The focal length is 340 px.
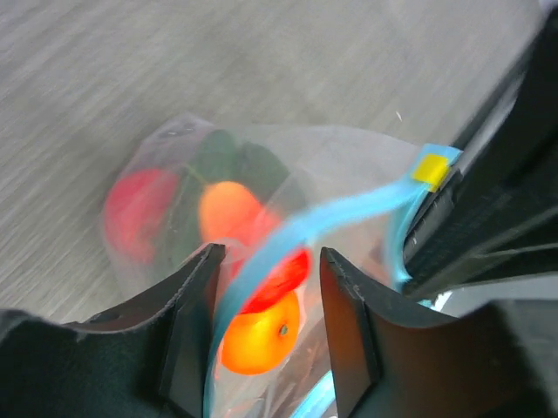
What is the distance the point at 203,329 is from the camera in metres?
0.112

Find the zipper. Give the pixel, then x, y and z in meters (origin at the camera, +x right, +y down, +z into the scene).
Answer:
(349, 213), at (0.029, 0.001, 0.143)

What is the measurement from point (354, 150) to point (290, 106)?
0.094 m

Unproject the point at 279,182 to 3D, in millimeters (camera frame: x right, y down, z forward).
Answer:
(0, -30, 367)

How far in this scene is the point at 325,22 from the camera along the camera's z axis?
14.85 inches

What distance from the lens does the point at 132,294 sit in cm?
31.5

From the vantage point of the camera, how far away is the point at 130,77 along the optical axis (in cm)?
29.7

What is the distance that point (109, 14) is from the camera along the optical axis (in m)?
0.285

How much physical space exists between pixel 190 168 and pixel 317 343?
0.844 feet

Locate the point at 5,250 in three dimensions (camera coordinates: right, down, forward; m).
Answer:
(-0.218, 0.031, 0.269)

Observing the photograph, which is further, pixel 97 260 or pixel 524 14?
pixel 524 14

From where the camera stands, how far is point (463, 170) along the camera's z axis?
50.7cm

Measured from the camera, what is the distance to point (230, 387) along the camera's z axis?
371mm

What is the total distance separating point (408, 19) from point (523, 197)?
15.39 inches

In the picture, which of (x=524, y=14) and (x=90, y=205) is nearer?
(x=90, y=205)

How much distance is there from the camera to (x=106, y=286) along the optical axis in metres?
0.305

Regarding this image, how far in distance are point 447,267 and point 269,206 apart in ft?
0.768
